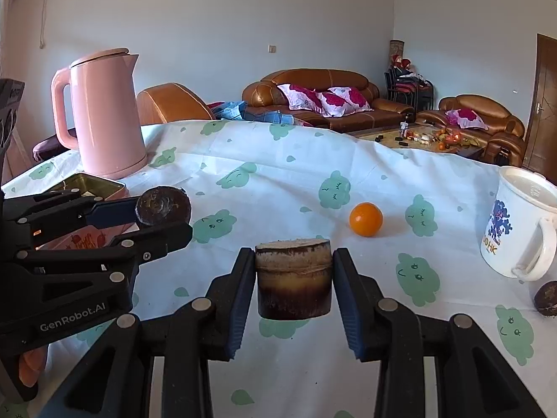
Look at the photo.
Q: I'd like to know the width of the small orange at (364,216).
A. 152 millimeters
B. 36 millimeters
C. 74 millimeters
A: B. 36 millimeters
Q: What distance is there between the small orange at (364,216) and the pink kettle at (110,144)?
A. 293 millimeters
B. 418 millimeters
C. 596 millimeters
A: B. 418 millimeters
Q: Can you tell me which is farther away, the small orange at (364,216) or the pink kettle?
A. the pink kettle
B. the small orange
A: A. the pink kettle
